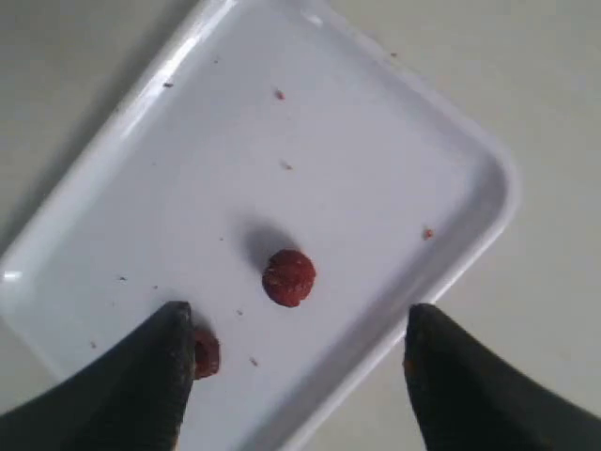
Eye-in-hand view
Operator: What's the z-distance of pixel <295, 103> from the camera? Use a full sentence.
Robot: The depth of pixel <295, 103> is 24.7 centimeters.
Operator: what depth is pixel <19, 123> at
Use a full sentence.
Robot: Pixel <19, 123> appears at a camera distance of 28.2 centimeters.
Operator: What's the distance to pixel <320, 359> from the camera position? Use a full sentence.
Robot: The estimated depth of pixel <320, 359> from the camera is 24.3 centimeters.
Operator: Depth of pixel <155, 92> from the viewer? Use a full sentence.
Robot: The camera sees pixel <155, 92> at a depth of 26.0 centimeters.
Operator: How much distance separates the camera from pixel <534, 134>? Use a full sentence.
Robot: The range from the camera to pixel <534, 134> is 22.7 centimeters.
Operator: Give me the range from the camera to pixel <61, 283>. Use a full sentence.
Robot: The scene depth at pixel <61, 283> is 27.2 centimeters.
